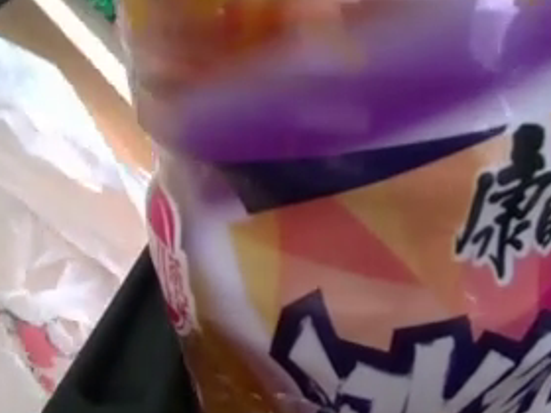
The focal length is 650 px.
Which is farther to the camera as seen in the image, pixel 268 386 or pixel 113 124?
pixel 113 124

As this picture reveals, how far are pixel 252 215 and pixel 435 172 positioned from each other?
19 millimetres

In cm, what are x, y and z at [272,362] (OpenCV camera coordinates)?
(0.0, 1.8, 7.2)

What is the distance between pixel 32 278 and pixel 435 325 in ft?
1.658

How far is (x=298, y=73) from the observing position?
5.8 centimetres

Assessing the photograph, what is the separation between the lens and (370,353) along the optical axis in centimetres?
6.8

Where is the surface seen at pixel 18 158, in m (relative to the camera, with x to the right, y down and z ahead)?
(-0.189, -0.035, 0.484)

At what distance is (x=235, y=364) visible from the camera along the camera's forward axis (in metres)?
0.076

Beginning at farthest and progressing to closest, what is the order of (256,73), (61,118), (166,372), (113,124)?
1. (113,124)
2. (61,118)
3. (166,372)
4. (256,73)

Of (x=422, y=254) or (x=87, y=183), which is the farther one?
(x=87, y=183)

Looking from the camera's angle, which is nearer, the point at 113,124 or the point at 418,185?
the point at 418,185

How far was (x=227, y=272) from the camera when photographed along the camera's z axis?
2.74 inches

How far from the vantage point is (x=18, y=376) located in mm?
424

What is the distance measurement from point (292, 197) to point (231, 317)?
18mm

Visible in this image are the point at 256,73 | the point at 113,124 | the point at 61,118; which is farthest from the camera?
the point at 113,124

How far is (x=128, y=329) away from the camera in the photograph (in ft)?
0.307

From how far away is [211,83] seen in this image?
0.062 meters

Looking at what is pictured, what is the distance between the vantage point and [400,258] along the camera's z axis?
64 millimetres

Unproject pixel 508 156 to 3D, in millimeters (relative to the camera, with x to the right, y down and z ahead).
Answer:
(22, -5, 60)

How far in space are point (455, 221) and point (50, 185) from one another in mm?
471

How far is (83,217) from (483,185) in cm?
47.0

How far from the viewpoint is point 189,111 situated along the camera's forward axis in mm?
64

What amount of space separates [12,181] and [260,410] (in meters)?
0.469
